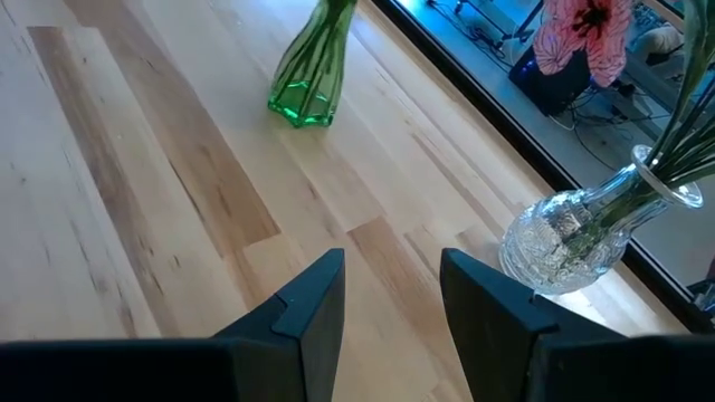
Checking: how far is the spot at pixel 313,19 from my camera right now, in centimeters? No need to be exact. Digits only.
28
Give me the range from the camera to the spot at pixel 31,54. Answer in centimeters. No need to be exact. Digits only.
25
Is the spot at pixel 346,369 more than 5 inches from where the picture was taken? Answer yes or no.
yes
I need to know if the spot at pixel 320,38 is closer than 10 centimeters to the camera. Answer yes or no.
no
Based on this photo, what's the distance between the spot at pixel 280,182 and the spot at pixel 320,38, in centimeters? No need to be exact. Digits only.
12
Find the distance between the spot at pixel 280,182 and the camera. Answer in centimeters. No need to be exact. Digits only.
27
